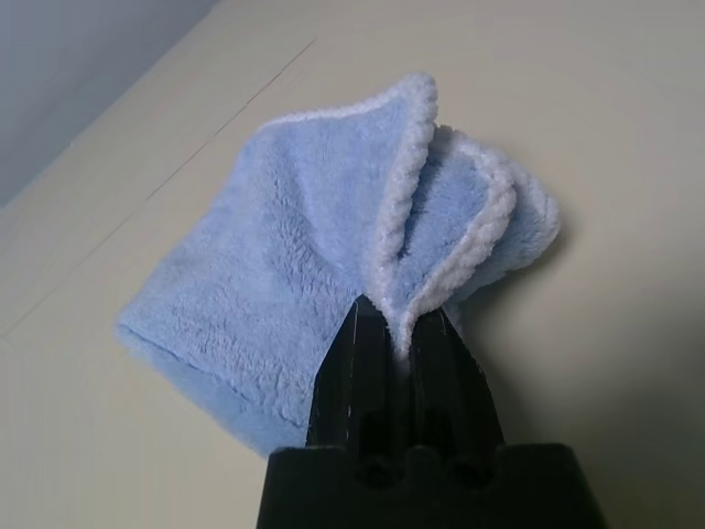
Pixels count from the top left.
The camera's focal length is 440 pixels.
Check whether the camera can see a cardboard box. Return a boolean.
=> false
